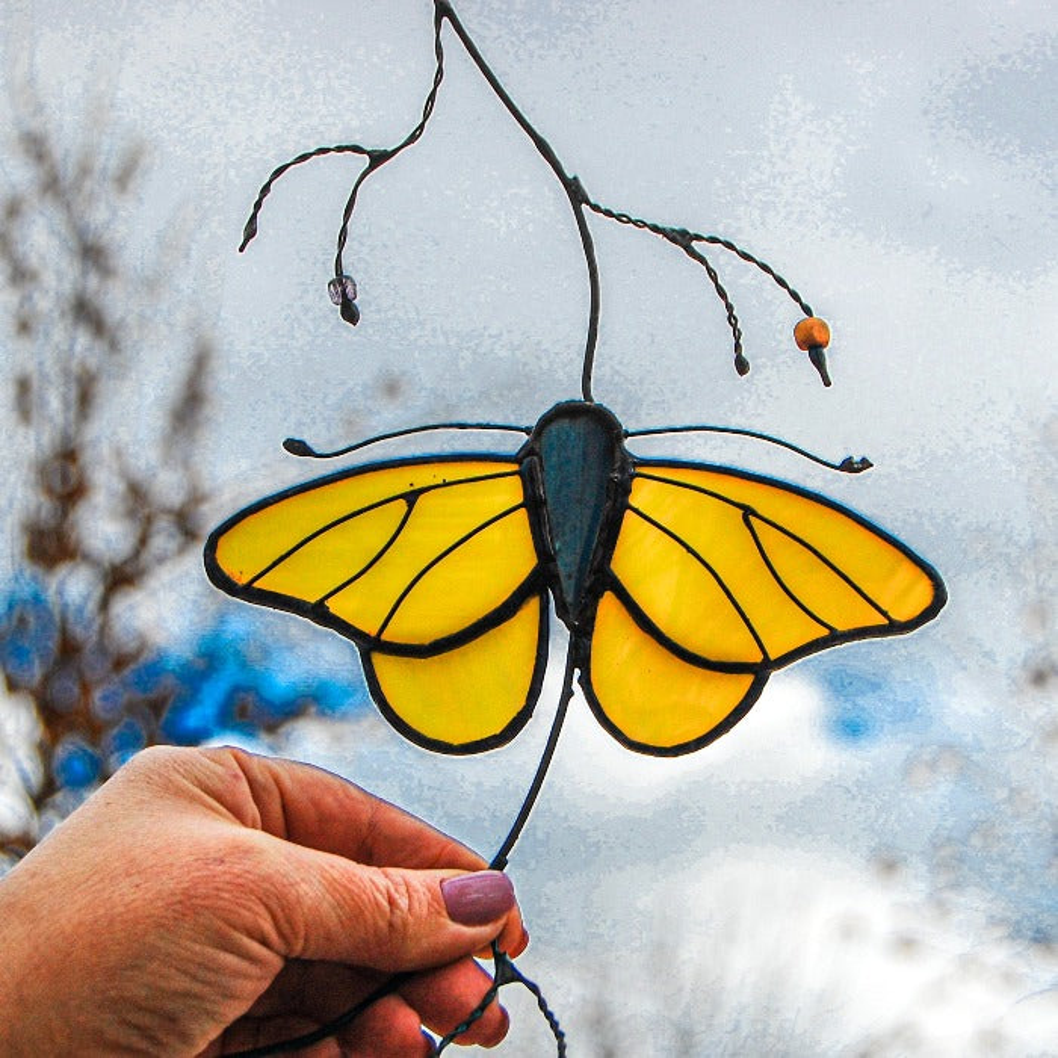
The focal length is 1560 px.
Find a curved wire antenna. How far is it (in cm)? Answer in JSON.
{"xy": [386, 437], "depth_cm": 36.8}
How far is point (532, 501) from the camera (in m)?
0.36
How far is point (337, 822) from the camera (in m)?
0.41
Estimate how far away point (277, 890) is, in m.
0.34
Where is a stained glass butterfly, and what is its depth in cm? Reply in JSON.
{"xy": [605, 576], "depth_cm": 36.4}
